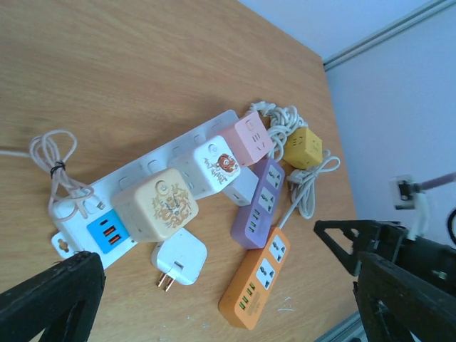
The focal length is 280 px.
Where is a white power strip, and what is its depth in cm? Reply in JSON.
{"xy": [73, 239], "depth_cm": 25.7}
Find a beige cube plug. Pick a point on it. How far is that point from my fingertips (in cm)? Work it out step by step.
Where the fingertips would meet: pixel (227, 267), depth ~ 9.5 cm
Beige cube plug: pixel (157, 206), depth ~ 25.6 cm
Forward = object depth - fingertip depth = 25.6 - 9.5 = 16.1 cm
Right of the fingertips ~ -6.3 cm
Down from the fingertips ~ 0.0 cm
Total distance = sqrt(forward**2 + right**2 + down**2) = sqrt(16.1**2 + (-6.3)**2 + 0.0**2) = 17.3 cm
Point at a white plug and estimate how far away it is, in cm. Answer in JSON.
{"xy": [179, 256], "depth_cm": 34.0}
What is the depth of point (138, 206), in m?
0.247
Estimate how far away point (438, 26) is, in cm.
68.9
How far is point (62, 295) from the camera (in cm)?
7.3
